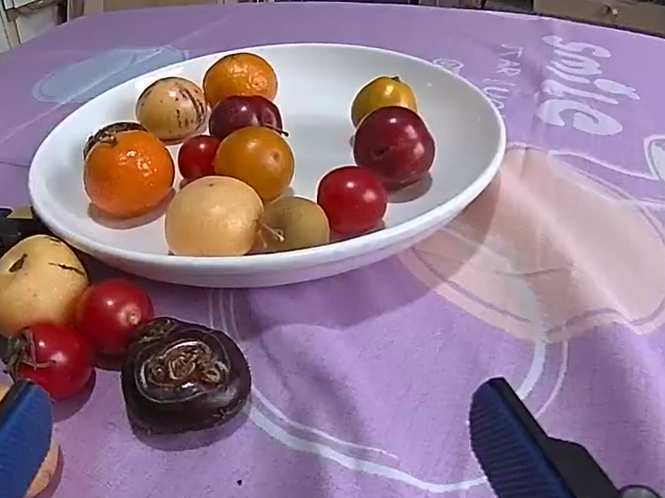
### teleop here, will the dark purple wrinkled fruit at (x=186, y=376) fit between the pads at 30 millimeters open?
No.

### farther from camera: the pale round fruit at (x=211, y=216) or the white oval plate?
The white oval plate.

### Work out how far the dark purple wrinkled fruit at (x=186, y=376) is from the pale round fruit at (x=211, y=216). Roughly is fine.
72 millimeters.

### Is the dark purple wrinkled fruit at (x=186, y=376) nearer to the camera than the yellow-orange round fruit at (x=237, y=72), or the other way round?
The dark purple wrinkled fruit.

